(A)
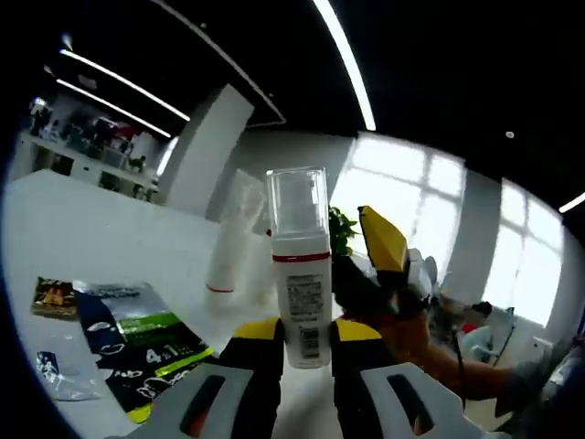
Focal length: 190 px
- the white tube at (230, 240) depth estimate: 9 inches
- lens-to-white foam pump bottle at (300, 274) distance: 4 inches
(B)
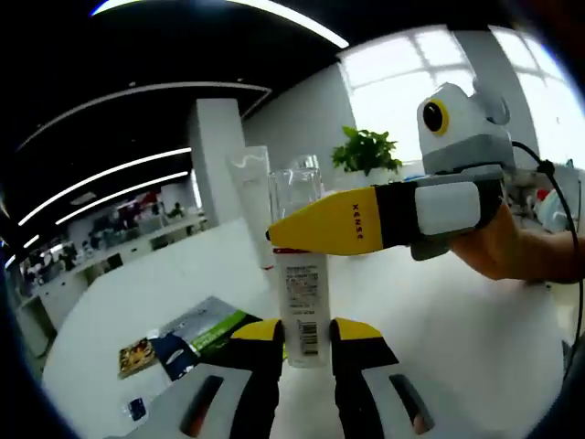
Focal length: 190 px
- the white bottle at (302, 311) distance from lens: 4 inches
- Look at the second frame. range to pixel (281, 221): 3 inches
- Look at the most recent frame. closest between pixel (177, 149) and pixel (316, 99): pixel (316, 99)
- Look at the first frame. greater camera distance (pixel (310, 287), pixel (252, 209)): pixel (252, 209)
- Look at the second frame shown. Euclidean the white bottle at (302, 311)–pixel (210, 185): 108 inches
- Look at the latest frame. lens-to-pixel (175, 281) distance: 13 inches
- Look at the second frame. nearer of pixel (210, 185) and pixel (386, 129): pixel (386, 129)
